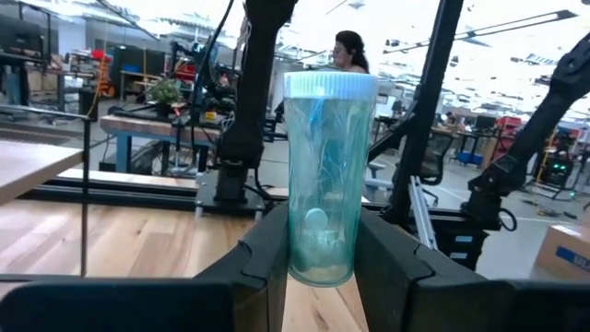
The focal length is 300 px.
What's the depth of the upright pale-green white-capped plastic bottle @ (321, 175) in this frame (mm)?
Roughly 86 millimetres from the viewpoint.
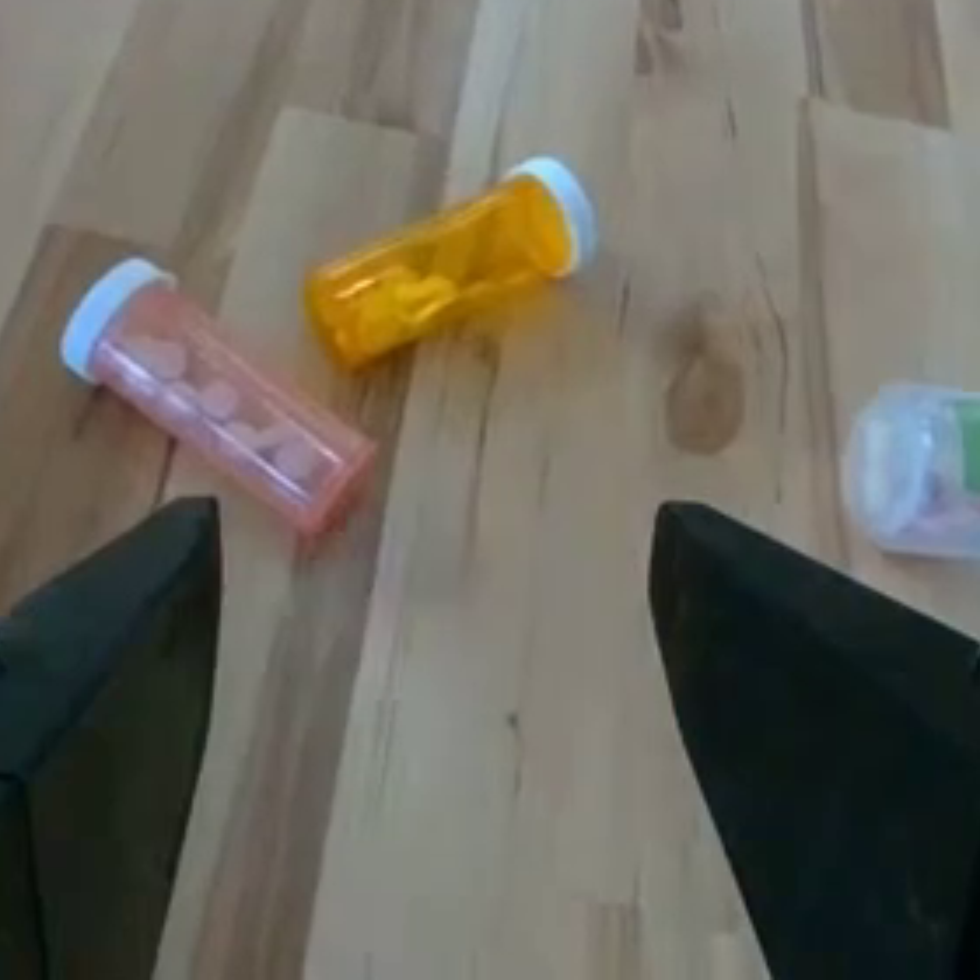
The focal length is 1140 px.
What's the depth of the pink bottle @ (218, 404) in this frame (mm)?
Roughly 228 millimetres from the viewpoint.
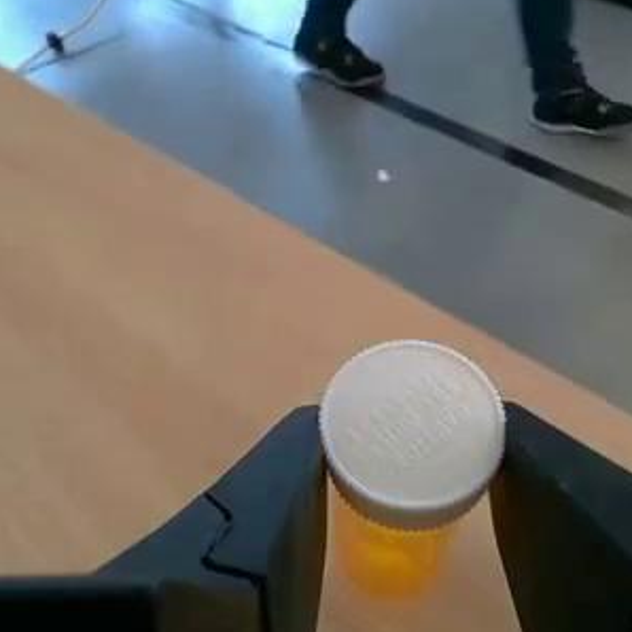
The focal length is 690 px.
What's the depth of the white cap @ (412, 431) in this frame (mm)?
Roughly 93 millimetres from the viewpoint.
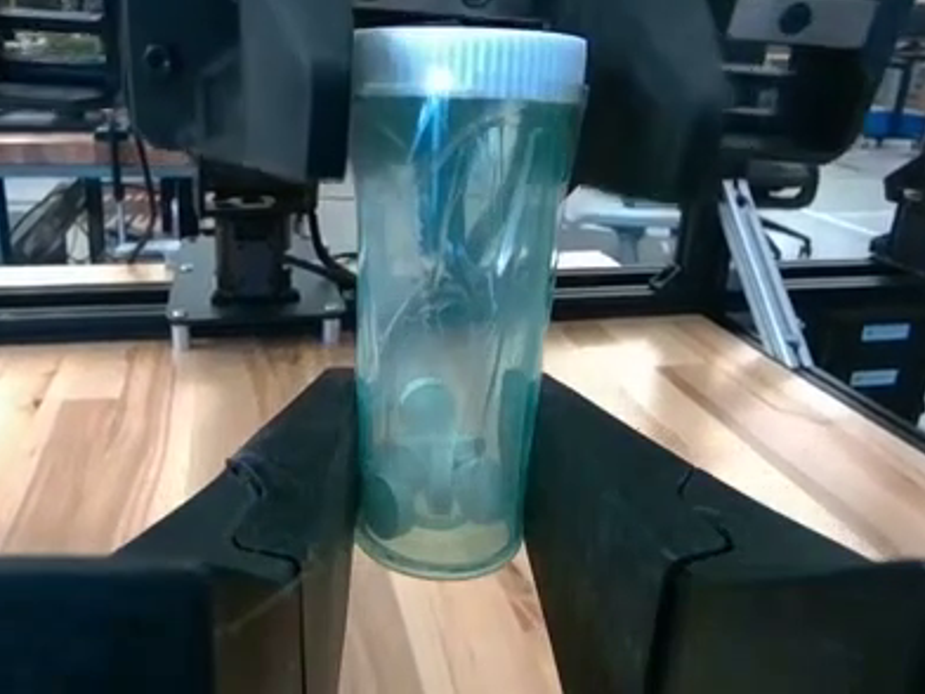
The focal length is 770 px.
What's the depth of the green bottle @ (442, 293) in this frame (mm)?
Roughly 86 millimetres from the viewpoint.
